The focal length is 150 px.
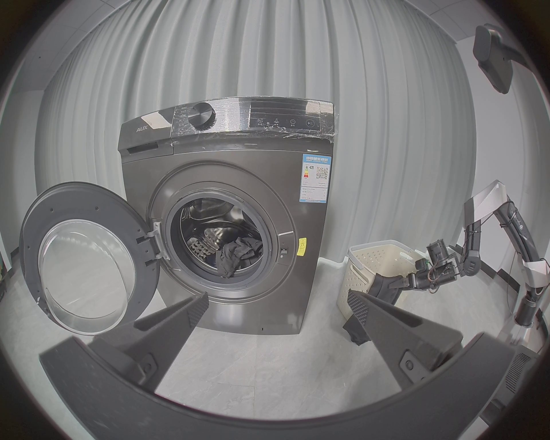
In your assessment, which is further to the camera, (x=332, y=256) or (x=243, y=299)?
(x=332, y=256)

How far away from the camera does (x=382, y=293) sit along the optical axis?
1.422ft

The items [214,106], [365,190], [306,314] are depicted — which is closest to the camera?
[214,106]

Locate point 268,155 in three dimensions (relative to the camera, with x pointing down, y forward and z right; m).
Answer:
(-0.140, 0.307, -0.014)

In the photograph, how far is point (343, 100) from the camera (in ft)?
2.33

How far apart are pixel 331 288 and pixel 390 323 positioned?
3.067 ft

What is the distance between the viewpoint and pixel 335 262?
1087 mm

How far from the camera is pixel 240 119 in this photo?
275 millimetres

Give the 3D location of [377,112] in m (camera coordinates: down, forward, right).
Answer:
(-0.669, 0.681, 0.638)

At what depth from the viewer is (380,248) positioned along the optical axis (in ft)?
2.34

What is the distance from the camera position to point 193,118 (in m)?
0.26

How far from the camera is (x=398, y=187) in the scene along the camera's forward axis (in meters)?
0.86

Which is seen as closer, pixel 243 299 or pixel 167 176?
pixel 167 176

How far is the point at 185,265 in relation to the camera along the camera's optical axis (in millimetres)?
433

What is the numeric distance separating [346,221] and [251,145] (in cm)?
88.3

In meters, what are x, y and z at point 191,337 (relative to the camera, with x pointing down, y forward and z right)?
(0.534, 0.508, -0.376)

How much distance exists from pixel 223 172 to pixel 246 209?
103 millimetres

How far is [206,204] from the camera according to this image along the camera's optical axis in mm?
669

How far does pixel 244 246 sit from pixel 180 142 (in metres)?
0.40

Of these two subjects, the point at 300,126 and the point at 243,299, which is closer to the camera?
the point at 300,126

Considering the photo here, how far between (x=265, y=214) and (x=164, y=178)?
0.935 feet

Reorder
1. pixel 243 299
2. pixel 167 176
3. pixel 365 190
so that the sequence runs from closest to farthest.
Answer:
pixel 167 176 < pixel 243 299 < pixel 365 190

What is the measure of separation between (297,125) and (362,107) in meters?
0.79
